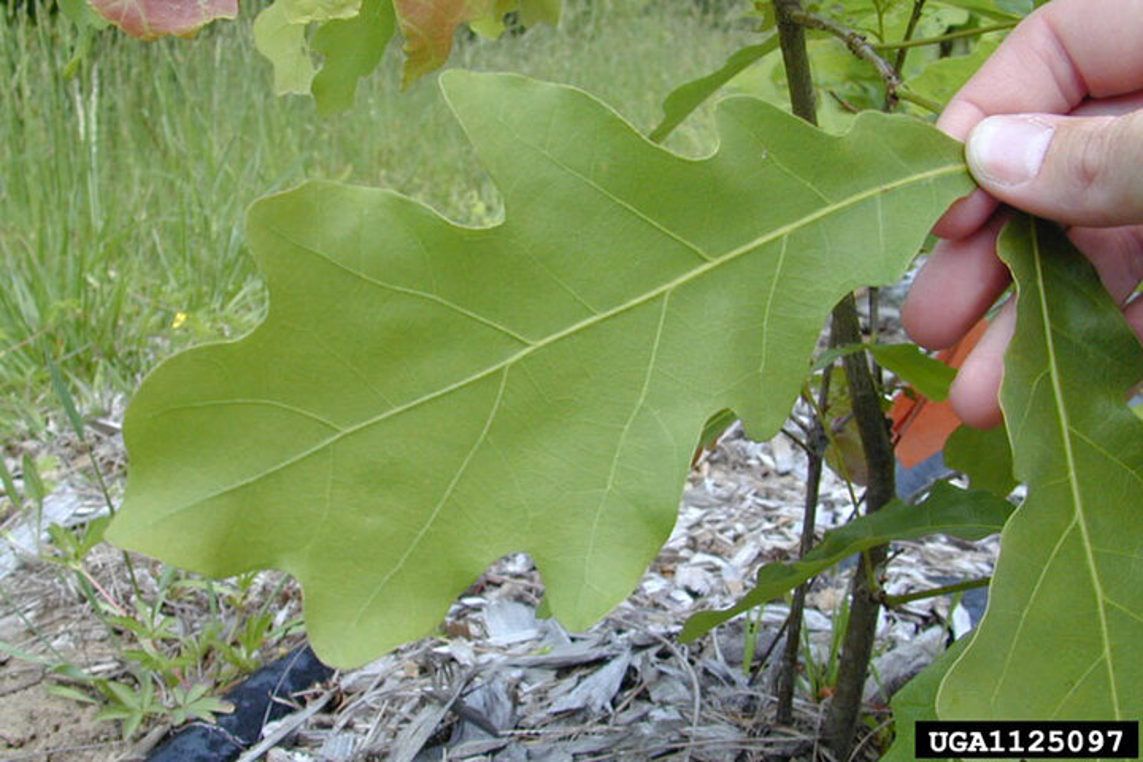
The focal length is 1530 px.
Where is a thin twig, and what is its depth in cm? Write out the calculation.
Position in the image: (850, 43)
Edges: (789, 10), (899, 78)
Span in the image = sqrt((899 - 789)**2 + (78 - 10)**2) = 129 px
Real span ~ 2.9 cm
Depth = focal length * real span / span in the image = 1530 * 2.9 / 129 = 34.4 cm
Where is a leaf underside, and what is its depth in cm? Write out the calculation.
Position in the image: (516, 357)
Edges: (116, 542), (948, 142)
Span in the image = sqrt((948 - 116)**2 + (542 - 142)**2) = 923 px
Real span ~ 18.3 cm
Depth = focal length * real span / span in the image = 1530 * 18.3 / 923 = 30.3 cm
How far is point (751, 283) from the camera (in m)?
0.318
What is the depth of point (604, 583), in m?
0.302
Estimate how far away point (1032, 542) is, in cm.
31.2
